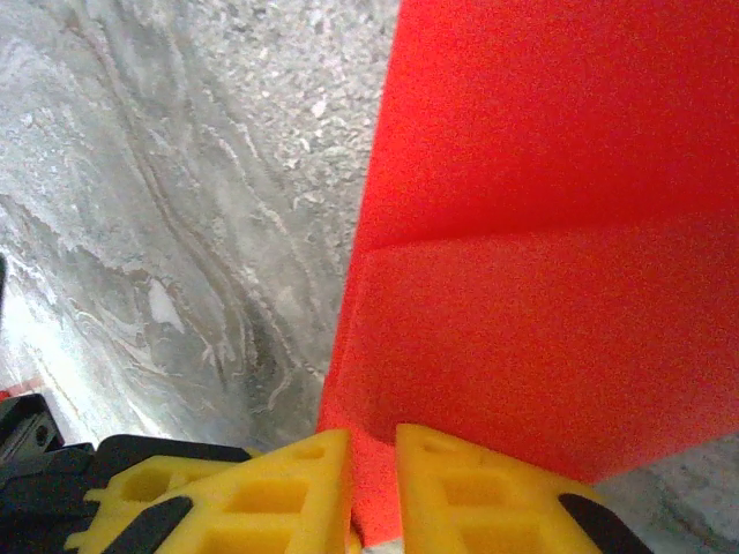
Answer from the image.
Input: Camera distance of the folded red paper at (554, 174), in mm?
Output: The camera is 61 mm from the folded red paper at (554, 174).
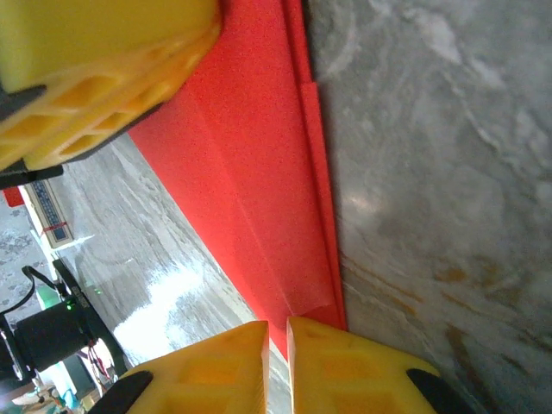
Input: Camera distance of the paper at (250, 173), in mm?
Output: The camera is 84 mm from the paper at (250, 173).
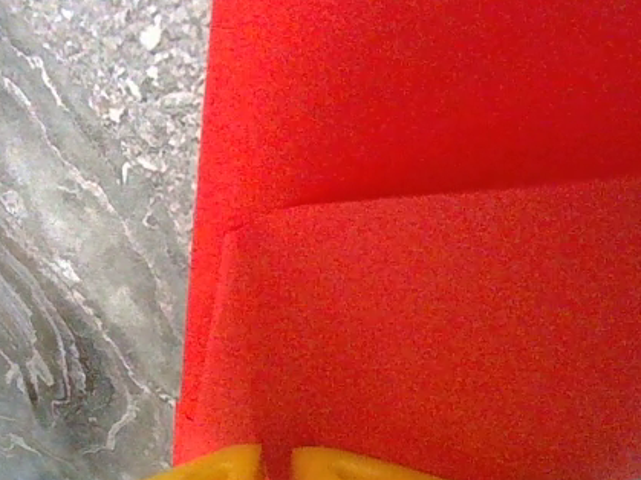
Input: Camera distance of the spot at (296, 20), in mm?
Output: The camera is 64 mm from the spot at (296, 20).
